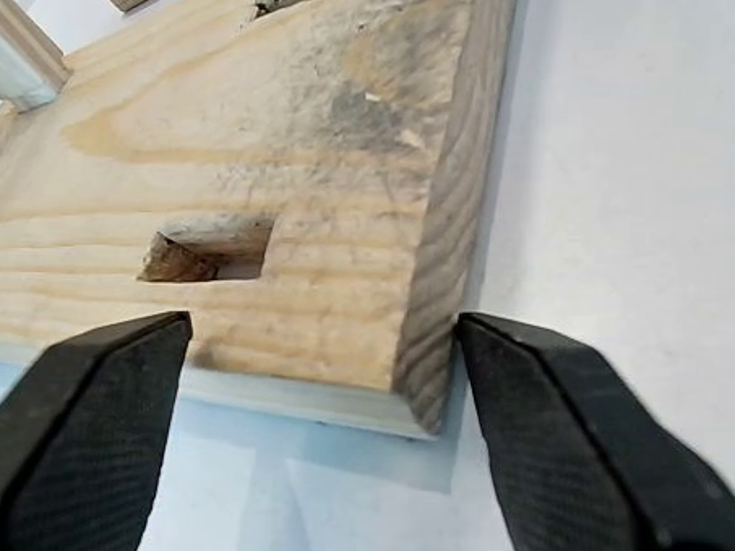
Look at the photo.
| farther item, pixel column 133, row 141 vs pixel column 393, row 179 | pixel column 133, row 141 |
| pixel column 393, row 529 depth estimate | 4 inches |
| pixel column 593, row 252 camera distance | 4 inches |
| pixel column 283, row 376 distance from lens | 4 inches |
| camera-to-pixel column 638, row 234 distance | 4 inches |
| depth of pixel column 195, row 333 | 4 inches |
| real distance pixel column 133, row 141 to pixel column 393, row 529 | 6 inches |
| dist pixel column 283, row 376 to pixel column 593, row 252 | 3 inches |
